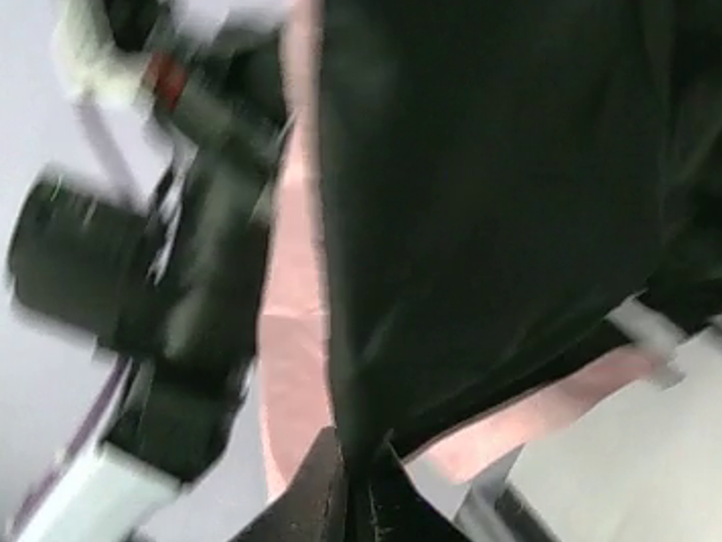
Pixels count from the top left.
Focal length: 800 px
(1) distance from pixel <11, 226> to pixel <714, 380>? Measure in centimetres.
Solution: 65.0 cm.
(2) What distance separates pixel <370, 433> from the camera? Measure in centimetres.
Solution: 13.3 cm.
(3) For this image, is pixel <11, 226> less than 50 cm away from the camera?
Solution: No.
(4) Work out how far pixel <370, 433> is from pixel <138, 486>. Measure in centimetres.
Solution: 32.7 cm.
(5) Estimate how far from the lens pixel <138, 486> is. Measure in centimetres.
Solution: 42.3 cm.
(6) Depth-wise, pixel <680, 530> or pixel <128, 315>: which comes first?
Solution: Pixel <128, 315>.
